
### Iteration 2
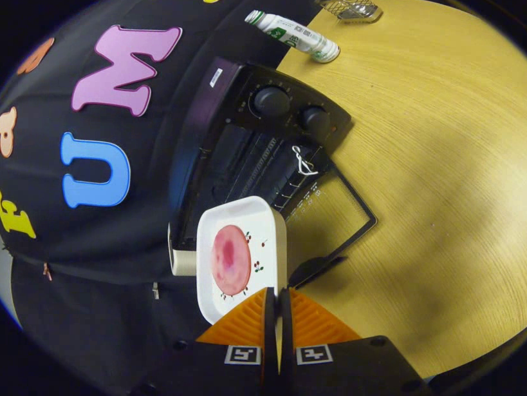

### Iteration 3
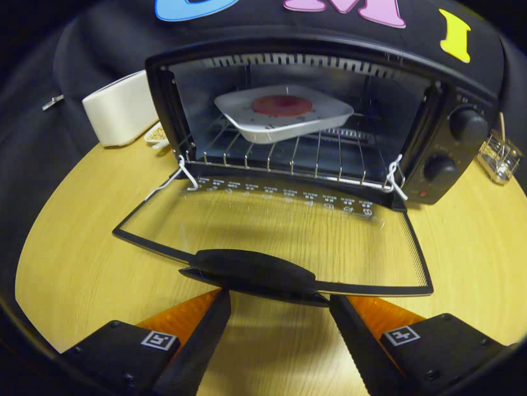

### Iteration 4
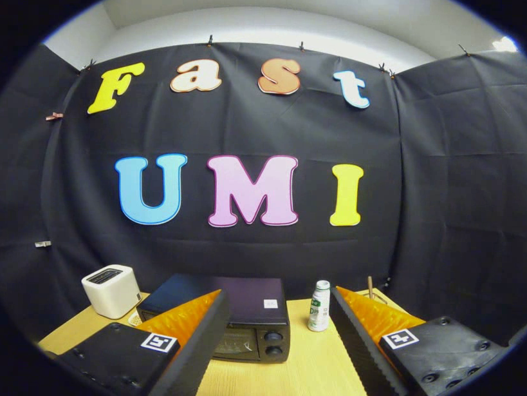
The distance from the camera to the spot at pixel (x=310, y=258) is 873 mm.
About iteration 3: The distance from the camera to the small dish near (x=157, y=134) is 358 mm.
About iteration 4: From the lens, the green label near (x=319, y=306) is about 485 mm away.
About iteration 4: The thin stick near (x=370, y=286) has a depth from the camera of 547 mm.
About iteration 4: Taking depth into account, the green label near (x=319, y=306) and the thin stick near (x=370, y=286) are 196 mm apart.
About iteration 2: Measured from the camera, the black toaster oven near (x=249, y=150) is 392 mm away.
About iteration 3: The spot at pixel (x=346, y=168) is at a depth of 206 mm.
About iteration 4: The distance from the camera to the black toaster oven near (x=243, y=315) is 354 mm.
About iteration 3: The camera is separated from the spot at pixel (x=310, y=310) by 156 mm.
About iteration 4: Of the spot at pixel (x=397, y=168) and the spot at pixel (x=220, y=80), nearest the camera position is the spot at pixel (x=220, y=80).
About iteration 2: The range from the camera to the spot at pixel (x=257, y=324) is 92 mm.
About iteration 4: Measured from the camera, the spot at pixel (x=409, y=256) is 876 mm away.
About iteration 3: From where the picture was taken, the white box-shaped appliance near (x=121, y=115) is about 312 mm away.
